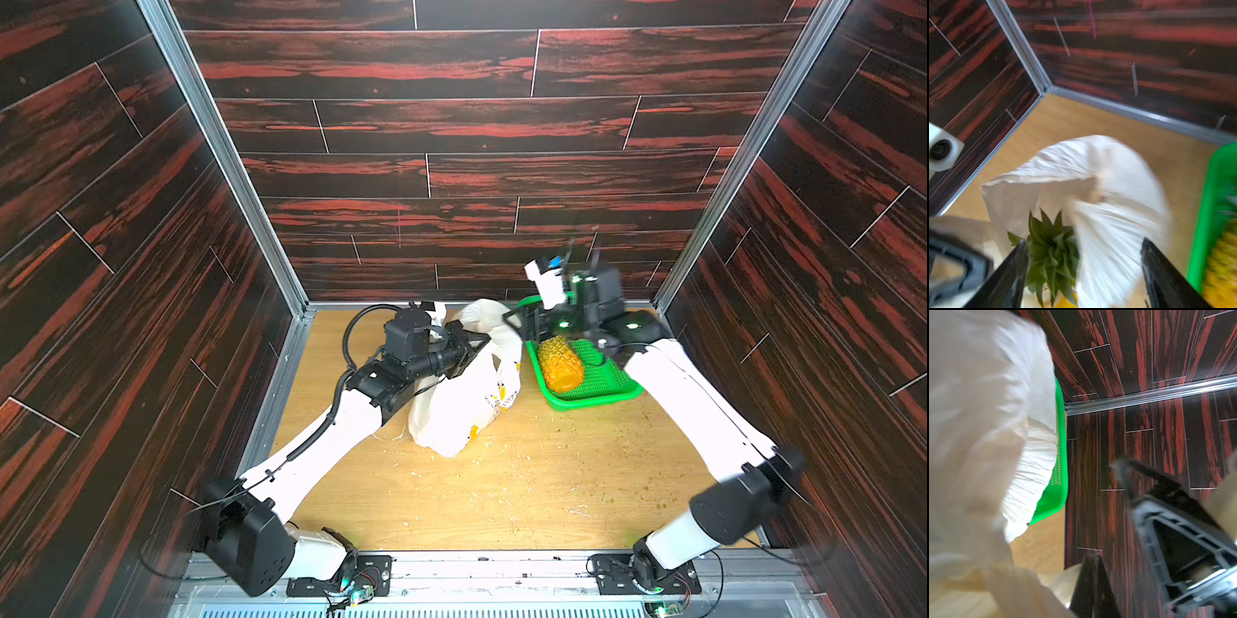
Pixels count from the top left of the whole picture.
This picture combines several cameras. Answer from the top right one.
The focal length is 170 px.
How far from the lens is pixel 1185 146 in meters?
0.457

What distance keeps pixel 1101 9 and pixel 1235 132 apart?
1.370 feet

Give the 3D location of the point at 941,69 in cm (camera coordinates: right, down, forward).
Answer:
(-44.4, -24.6, 53.1)

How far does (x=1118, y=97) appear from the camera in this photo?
1.942ft

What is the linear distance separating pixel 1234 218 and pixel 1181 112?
276mm

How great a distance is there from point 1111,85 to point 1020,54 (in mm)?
402

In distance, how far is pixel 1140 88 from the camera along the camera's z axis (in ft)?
1.648

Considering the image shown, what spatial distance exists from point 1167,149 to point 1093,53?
0.329 m

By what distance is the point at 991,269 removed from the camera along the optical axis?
0.117 m

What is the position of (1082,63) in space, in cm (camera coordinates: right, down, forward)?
(-0.3, -27.6, 56.3)

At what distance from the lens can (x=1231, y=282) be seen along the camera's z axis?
0.788ft

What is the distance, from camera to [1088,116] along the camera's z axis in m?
0.621

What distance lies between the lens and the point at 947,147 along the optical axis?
0.150 meters

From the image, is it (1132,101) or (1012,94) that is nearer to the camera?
(1132,101)

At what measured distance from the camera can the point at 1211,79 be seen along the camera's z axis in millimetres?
366

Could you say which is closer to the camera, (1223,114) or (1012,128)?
(1223,114)

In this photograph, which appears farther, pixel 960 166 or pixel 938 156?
pixel 960 166
